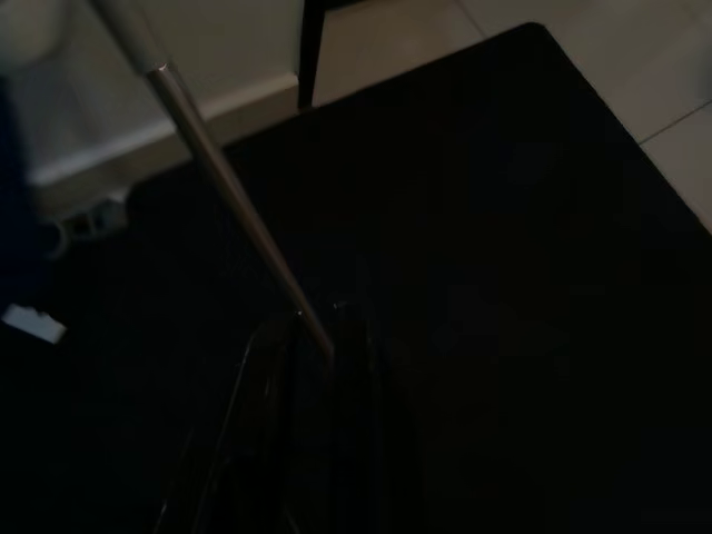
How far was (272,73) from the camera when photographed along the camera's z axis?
2.291 feet

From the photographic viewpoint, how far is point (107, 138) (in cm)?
57.3

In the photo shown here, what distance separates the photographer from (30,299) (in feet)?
1.858

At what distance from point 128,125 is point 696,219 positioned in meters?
0.983

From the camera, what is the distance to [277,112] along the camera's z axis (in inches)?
29.52

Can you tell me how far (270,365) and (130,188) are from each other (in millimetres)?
648

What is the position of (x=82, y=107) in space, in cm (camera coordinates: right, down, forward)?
(-31.9, -17.9, 51.7)

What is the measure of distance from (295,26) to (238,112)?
0.498ft

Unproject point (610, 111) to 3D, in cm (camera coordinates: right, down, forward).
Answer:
(51.2, -30.6, 91.2)

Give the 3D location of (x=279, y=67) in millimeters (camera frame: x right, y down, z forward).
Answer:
(-122, -304, 699)

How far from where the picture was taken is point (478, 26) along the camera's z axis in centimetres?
120.6

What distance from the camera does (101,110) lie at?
537 millimetres

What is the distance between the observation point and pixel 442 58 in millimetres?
861

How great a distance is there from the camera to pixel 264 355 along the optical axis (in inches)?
3.23

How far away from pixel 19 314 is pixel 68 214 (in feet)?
0.474

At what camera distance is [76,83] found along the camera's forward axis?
484 millimetres
